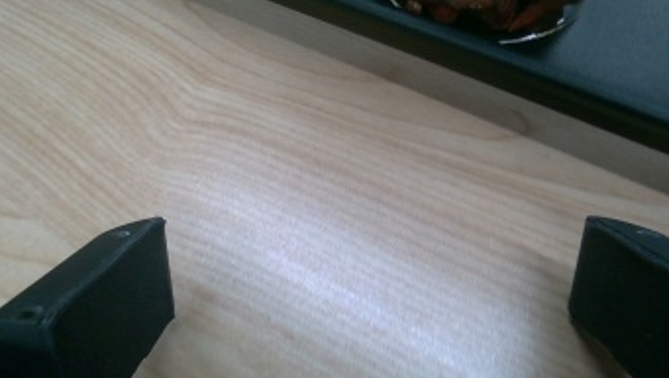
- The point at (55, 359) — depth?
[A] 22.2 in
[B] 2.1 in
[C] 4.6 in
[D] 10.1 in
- B
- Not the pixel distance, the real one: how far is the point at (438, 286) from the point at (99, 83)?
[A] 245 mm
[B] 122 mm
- B
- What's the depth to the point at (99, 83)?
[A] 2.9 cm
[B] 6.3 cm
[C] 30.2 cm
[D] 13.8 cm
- D
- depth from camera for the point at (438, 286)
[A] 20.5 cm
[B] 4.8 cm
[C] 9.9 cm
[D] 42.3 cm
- C
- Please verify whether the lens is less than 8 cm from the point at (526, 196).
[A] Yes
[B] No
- B
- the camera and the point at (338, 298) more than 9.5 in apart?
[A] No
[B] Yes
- A
